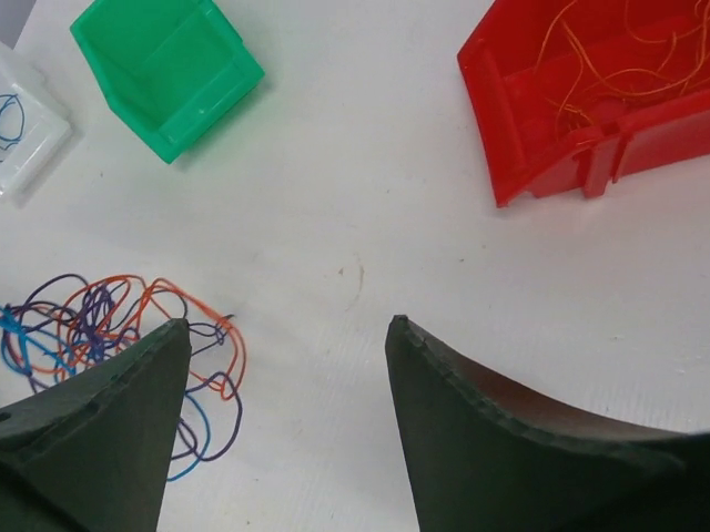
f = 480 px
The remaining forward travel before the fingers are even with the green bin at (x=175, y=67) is 0.41m.
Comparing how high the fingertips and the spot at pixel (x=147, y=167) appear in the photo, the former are lower.
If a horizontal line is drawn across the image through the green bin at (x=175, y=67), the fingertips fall below it.
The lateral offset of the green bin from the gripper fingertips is 0.12m left.
